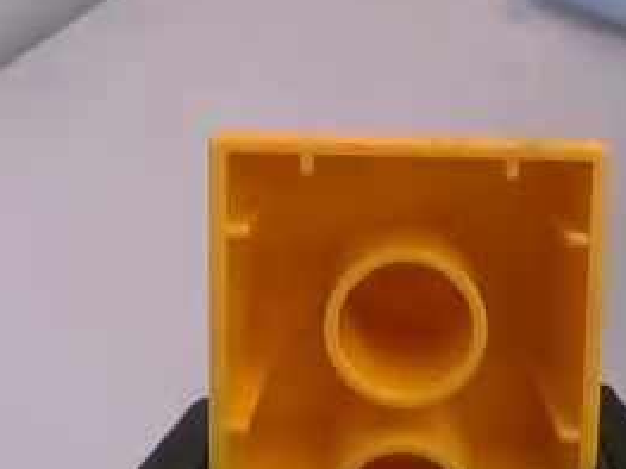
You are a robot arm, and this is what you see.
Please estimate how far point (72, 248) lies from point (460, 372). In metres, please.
0.34 metres
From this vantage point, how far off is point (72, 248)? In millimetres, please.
395 millimetres
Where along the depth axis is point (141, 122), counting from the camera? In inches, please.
18 inches
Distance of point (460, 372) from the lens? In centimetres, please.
7 centimetres
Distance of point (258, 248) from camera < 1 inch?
no
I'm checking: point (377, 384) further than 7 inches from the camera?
no
